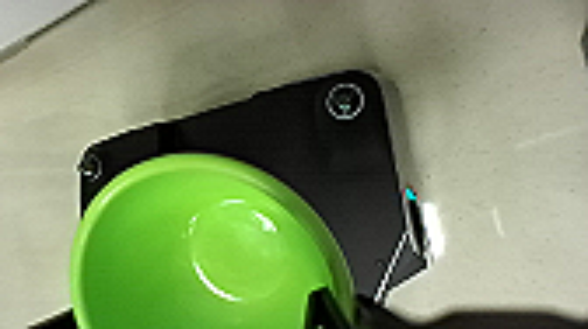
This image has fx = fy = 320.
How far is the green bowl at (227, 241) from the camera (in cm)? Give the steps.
Actual span ≈ 12.9 cm
Opposite edges: (75, 241), (330, 241)
Span in the image = 330 - 75 = 255 px
Distance from the camera = focal length · actual span / span in the image = 320 · 12.9 / 255 = 16.2 cm
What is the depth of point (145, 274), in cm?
16.9
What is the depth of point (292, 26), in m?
0.798
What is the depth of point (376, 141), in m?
0.445
